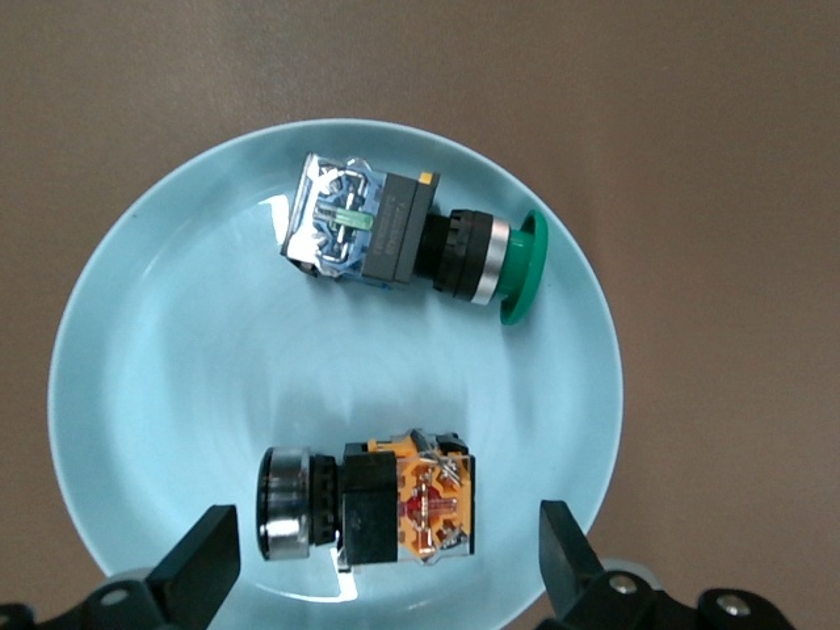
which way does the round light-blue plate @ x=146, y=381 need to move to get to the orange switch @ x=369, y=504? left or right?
right
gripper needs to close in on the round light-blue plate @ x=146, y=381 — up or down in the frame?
up
